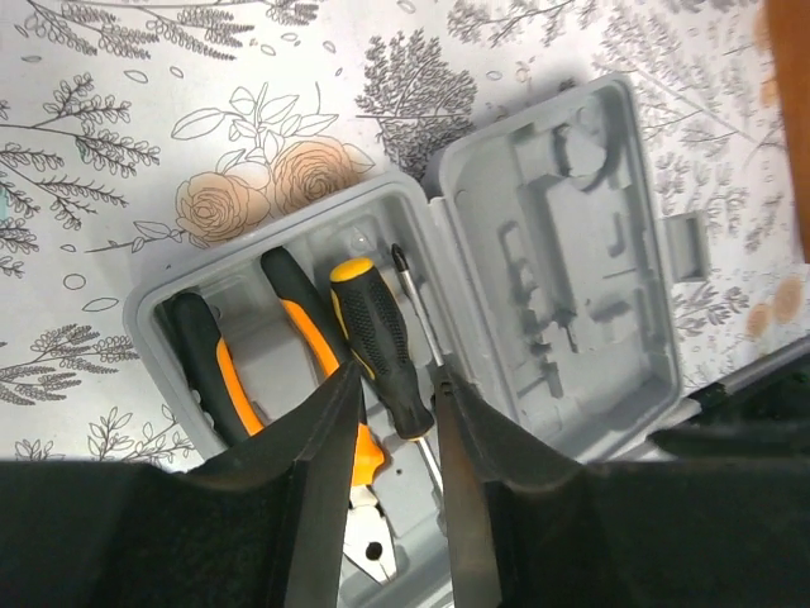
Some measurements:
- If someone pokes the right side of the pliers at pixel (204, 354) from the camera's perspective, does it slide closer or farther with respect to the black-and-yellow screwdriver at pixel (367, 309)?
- farther
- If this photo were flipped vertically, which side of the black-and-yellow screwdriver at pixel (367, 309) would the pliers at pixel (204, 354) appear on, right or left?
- left
